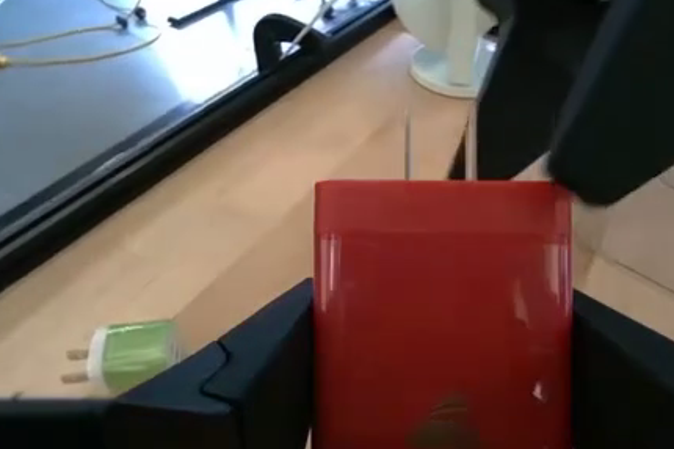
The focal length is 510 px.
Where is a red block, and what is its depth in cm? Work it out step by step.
Location: (444, 272)
Endpoints: (315, 336), (569, 336)
Span in the image = 569 - 315 = 254 px
Actual span: about 4.3 cm
Depth = focal length * actual span / span in the image = 510 * 4.3 / 254 = 8.6 cm
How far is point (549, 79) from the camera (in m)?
0.15
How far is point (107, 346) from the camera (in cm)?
23.3
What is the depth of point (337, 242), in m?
0.09
